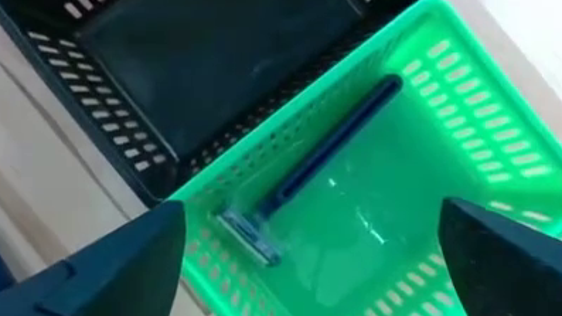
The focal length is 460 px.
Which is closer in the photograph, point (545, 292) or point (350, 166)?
point (545, 292)

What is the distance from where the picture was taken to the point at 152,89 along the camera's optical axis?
23.5cm

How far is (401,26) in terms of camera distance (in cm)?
19.2

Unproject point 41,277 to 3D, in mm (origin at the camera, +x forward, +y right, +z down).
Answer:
(69, -36, 18)

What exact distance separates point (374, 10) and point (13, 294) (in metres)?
0.218

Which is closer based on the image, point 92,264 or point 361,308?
point 92,264

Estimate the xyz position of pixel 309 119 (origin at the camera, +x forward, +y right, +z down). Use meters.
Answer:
(0.223, 0.014, -0.019)

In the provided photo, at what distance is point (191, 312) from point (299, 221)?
71mm

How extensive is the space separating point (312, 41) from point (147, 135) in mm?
97

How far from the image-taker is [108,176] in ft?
0.771

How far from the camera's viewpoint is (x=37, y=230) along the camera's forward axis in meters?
0.231

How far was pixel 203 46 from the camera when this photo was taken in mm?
238

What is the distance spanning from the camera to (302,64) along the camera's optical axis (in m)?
0.242

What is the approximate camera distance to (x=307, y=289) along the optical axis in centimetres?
23.7

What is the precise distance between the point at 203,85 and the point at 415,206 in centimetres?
12.8

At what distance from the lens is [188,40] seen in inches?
9.37

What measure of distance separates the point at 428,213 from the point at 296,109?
0.104m

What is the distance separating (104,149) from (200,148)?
6.2 cm

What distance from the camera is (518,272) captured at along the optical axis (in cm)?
7.9

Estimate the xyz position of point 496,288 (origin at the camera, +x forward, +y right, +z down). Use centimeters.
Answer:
(8.5, 4.0, 2.4)
